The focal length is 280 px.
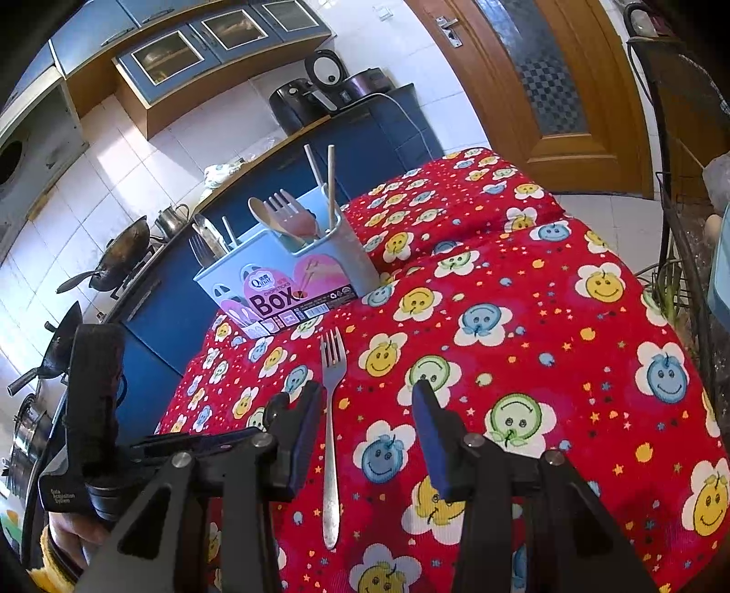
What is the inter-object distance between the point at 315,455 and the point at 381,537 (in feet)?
0.249

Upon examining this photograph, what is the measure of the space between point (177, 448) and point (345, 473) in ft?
0.428

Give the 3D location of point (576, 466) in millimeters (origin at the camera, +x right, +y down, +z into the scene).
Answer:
(92, 65, 83)

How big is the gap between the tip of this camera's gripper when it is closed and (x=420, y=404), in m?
0.031

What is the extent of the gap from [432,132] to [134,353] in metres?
1.661

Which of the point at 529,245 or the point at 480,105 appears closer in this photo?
the point at 529,245

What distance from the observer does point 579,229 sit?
0.168 metres

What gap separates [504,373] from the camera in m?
0.137

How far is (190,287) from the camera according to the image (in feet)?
2.252

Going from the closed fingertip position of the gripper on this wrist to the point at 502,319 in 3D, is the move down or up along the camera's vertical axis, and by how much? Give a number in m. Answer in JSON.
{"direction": "up", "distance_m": 0.035}

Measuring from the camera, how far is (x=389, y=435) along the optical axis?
5.91 inches

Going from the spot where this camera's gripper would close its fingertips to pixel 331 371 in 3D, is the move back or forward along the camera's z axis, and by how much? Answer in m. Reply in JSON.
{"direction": "forward", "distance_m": 0.089}

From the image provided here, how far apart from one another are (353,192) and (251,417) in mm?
971

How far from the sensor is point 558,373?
117 mm

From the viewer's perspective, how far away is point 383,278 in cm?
31.5

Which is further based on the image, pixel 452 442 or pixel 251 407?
pixel 251 407

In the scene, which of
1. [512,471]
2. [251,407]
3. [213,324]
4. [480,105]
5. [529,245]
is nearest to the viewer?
[512,471]

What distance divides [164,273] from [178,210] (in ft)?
1.679

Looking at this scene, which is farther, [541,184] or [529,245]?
[541,184]

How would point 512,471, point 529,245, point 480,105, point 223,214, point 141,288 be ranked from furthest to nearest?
point 480,105
point 223,214
point 141,288
point 529,245
point 512,471

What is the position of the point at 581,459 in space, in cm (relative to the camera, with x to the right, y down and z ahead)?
(9.5, 6.3, 8.4)

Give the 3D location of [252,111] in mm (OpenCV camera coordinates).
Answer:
(-599, -1087, 1091)

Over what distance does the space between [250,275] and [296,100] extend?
116.0cm

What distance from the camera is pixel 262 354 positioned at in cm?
30.4

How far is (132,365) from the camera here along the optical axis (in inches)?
23.10

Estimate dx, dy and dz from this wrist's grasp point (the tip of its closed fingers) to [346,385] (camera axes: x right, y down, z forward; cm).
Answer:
(-1.5, 1.3, 7.1)

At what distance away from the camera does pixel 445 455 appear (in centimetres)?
7.3
